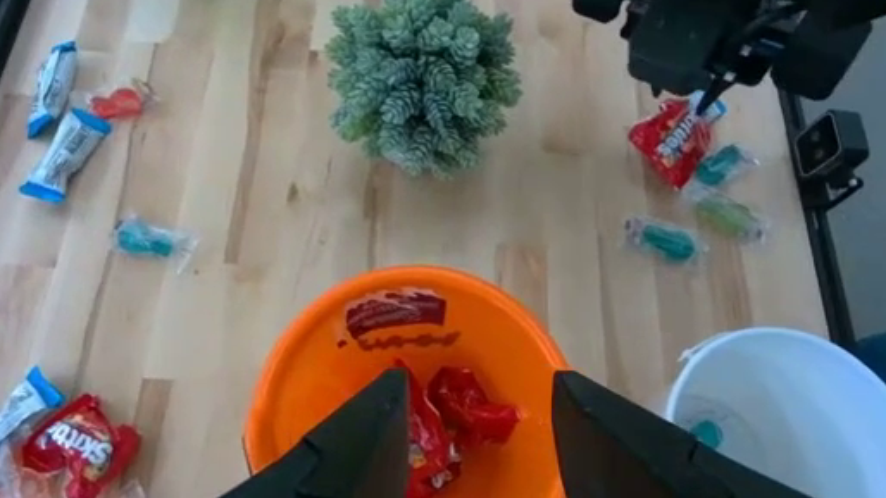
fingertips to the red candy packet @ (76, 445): 36 cm.
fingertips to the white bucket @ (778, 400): 35 cm.
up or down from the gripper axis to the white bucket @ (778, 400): Down.
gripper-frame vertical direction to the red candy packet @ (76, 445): Down.
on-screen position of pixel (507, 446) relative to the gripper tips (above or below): Below.
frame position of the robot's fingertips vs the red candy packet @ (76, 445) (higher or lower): Higher.
